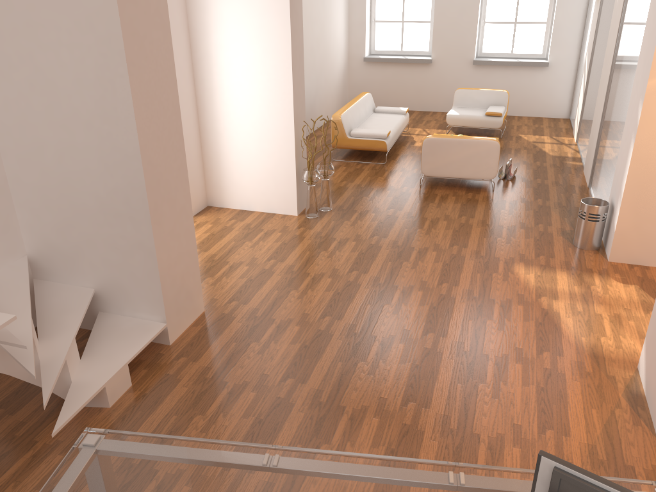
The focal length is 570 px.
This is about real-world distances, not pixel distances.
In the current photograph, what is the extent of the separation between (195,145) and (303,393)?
355cm

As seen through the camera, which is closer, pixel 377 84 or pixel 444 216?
pixel 444 216

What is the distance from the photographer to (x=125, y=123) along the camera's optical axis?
344 centimetres

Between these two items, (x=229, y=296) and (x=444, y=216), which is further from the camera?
(x=444, y=216)

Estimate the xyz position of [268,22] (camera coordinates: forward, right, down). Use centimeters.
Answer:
(555, -59, -219)

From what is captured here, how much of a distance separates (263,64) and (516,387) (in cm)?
393

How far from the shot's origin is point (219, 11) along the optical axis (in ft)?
18.6

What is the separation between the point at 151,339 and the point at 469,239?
327cm

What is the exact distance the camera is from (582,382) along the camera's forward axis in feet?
12.0

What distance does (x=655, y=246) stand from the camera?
16.6 ft

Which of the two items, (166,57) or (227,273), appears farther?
(227,273)

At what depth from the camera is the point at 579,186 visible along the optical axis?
714 centimetres

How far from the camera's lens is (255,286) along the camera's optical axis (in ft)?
16.0

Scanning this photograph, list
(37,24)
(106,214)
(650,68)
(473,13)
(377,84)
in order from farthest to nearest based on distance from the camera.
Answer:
(377,84) → (473,13) → (650,68) → (106,214) → (37,24)

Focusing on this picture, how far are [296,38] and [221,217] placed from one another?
6.75 ft

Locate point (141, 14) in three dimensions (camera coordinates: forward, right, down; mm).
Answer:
(3351, -1098, -1366)

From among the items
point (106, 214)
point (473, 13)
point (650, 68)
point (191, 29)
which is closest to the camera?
point (106, 214)

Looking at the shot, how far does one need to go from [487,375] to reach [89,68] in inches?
124

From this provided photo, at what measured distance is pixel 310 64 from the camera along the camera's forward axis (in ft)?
30.6

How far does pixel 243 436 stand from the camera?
3.27 m

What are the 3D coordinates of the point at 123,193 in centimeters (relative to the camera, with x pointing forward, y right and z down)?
(367, -132, -34)

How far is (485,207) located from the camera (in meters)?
6.49

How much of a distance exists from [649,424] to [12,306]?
389 cm
